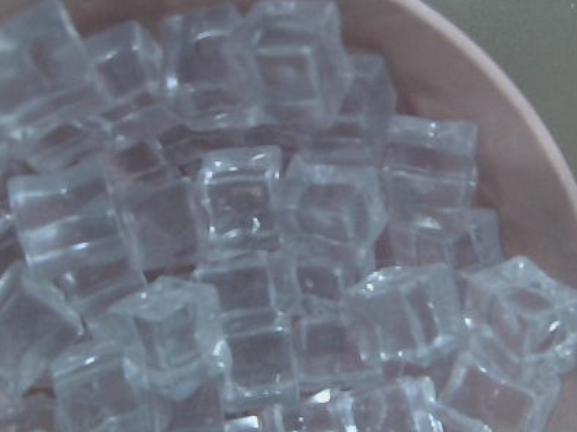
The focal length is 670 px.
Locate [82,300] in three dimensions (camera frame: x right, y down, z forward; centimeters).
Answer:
(-5.4, 2.2, 17.9)

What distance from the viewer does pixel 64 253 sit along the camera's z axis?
174mm

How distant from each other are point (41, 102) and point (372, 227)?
0.088 meters

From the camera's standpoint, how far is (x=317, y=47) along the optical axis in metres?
0.150

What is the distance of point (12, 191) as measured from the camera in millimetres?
168

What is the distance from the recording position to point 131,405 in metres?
0.186

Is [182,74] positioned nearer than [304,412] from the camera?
Yes

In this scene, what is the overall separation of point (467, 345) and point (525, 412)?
23 mm

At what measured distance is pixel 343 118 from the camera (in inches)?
6.41

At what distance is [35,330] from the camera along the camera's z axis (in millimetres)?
180

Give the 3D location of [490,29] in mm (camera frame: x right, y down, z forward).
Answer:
(78, -72, 254)

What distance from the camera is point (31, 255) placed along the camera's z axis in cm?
17.3

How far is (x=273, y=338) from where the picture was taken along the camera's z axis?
0.189 m

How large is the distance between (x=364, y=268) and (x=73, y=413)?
0.087 m

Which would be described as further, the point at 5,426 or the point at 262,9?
the point at 5,426

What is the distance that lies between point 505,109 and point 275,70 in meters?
0.054

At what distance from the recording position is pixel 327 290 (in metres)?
0.186

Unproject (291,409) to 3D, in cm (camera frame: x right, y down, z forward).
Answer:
(0.1, 5.5, 19.5)

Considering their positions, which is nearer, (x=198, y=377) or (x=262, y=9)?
(x=262, y=9)

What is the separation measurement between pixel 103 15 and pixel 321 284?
0.292ft

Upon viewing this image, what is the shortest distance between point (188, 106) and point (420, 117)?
59mm
